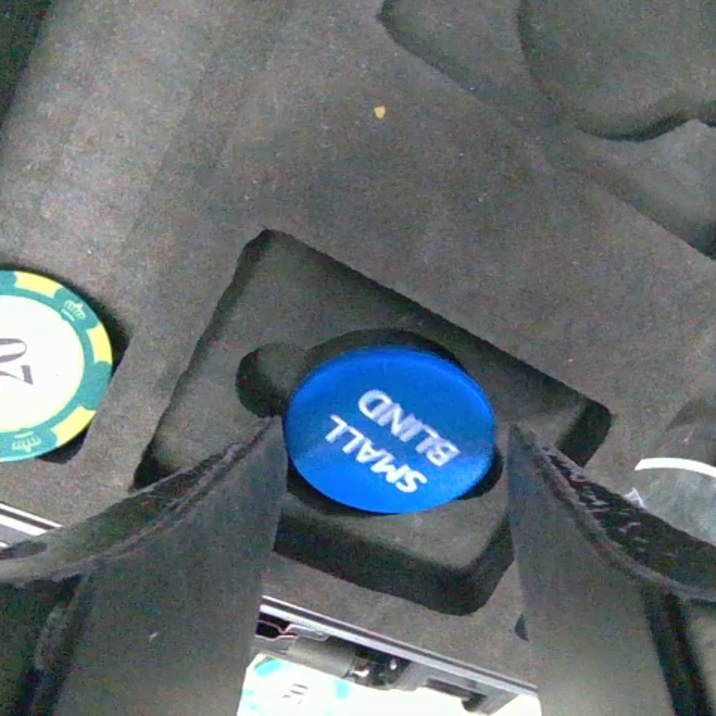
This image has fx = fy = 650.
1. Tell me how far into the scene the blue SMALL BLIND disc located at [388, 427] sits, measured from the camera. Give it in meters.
0.143 m
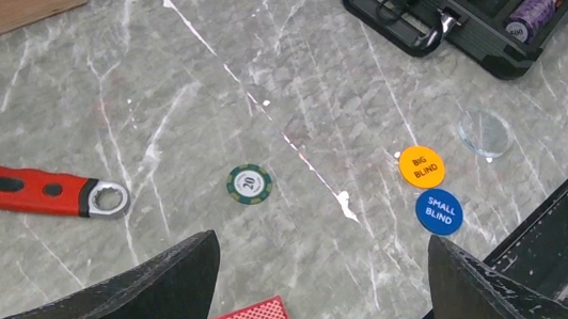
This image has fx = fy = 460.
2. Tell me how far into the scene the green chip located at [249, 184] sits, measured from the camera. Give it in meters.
0.418 m
